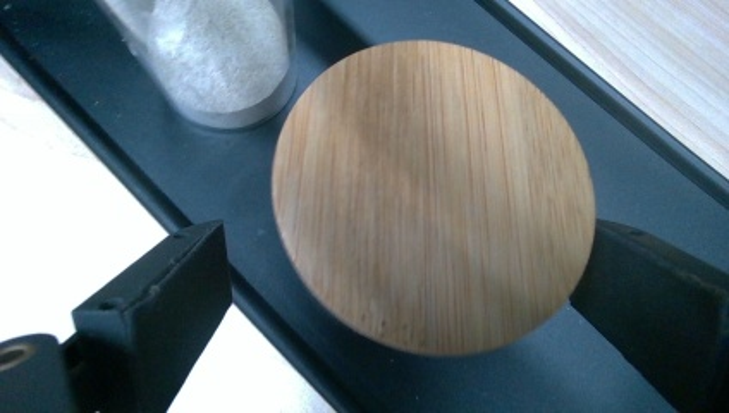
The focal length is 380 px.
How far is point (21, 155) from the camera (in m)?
0.164
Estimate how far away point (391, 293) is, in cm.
6.9
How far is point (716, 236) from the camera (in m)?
0.180
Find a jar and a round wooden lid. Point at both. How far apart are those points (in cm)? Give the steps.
Jar: pixel (210, 47), depth: about 11.2 cm
Round wooden lid: pixel (434, 197), depth: about 7.5 cm
Offset in the image plane: about 7.6 cm
Depth offset = 11.2 - 7.5 = 3.7 cm
Distance = sqrt(offset in the image plane^2 + depth offset^2) = sqrt(7.6^2 + 3.7^2) = 8.5 cm
